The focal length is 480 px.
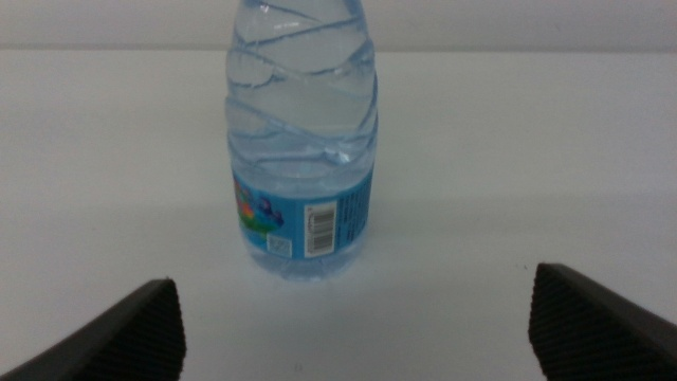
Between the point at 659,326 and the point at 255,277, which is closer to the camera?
the point at 659,326

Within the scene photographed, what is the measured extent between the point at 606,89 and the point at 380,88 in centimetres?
20.1

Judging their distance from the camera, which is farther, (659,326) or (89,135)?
(89,135)

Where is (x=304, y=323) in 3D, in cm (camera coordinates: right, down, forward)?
(-1.6, 6.5, 23.5)

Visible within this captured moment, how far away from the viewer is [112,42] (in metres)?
0.476

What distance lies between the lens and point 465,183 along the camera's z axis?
0.319 meters

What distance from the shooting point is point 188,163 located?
0.315m

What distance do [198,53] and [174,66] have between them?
2.9 cm

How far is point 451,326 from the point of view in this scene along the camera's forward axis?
0.240 meters

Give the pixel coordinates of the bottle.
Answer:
(307,148)

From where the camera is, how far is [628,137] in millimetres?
374

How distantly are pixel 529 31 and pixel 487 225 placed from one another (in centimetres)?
30.8

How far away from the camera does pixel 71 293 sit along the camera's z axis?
237mm

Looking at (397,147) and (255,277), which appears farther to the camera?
(397,147)

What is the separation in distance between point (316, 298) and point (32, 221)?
0.166 meters

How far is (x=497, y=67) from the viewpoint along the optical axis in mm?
434

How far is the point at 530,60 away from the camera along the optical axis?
446mm

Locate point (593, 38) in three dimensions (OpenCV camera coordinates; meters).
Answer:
(0.279, -0.164, 0.523)
